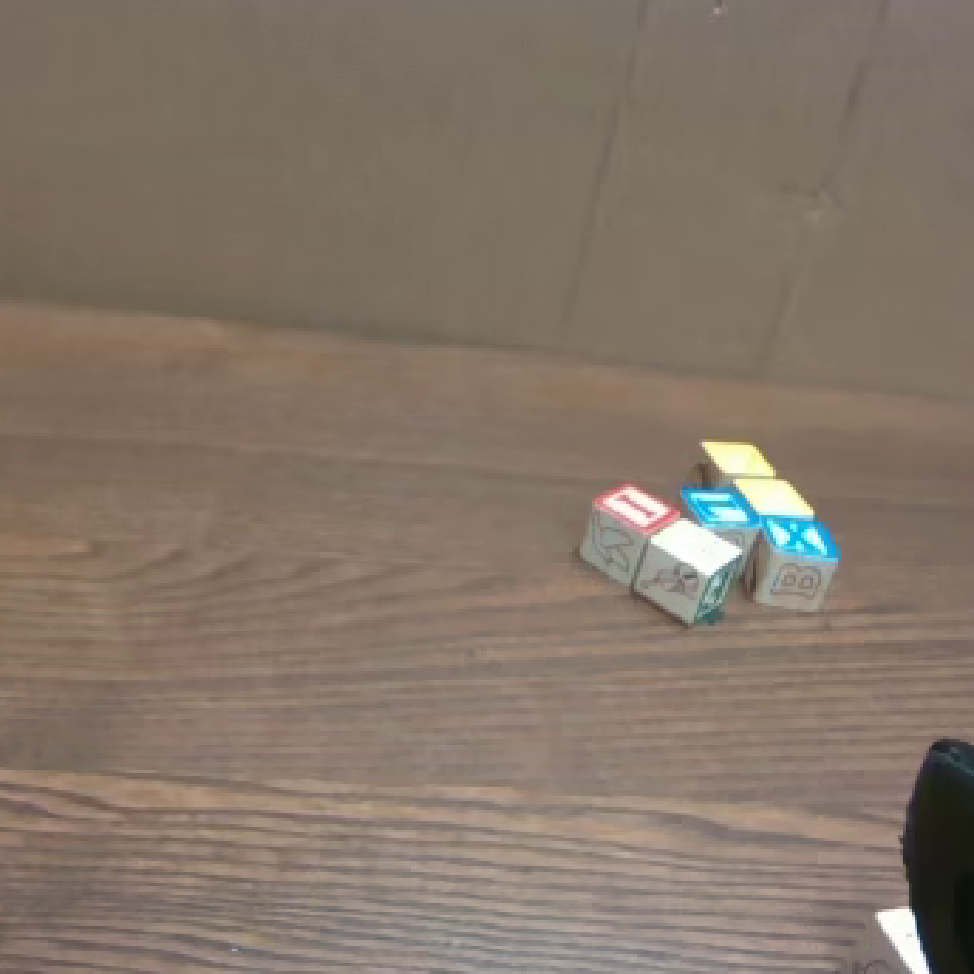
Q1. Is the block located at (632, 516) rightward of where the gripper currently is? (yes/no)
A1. Yes.

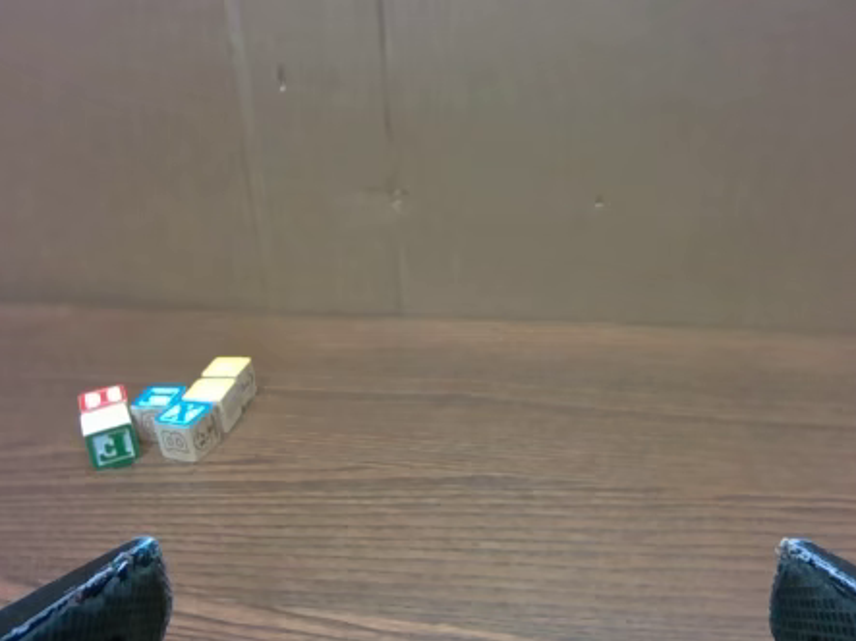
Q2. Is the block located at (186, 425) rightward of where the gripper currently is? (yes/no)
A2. No.

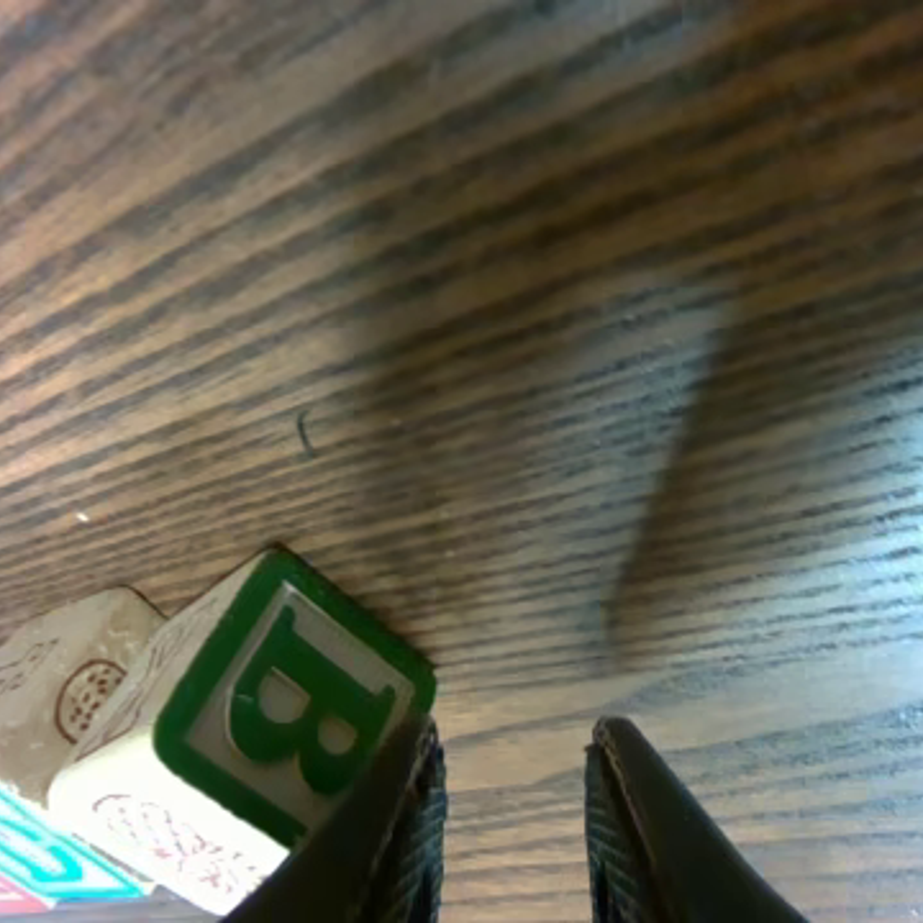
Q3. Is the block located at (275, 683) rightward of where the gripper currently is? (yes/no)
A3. No.

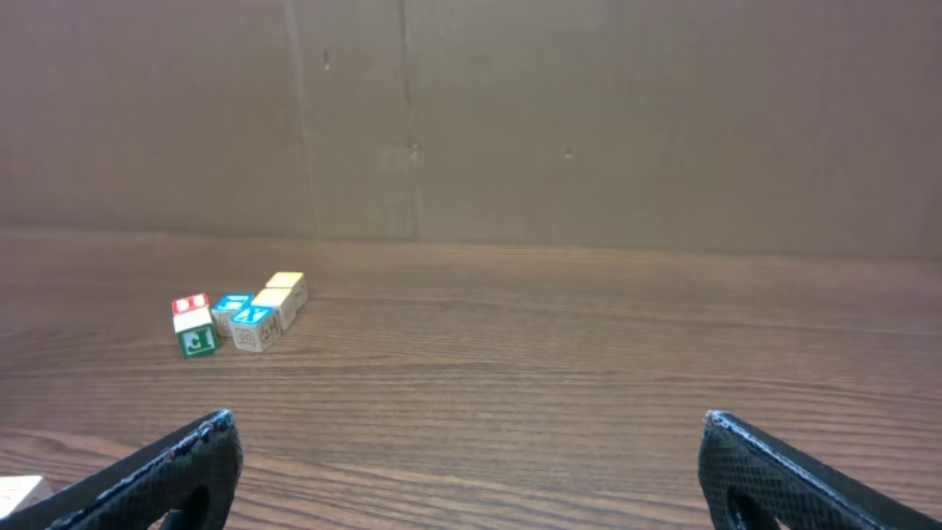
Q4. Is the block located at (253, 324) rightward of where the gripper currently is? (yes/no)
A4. No.

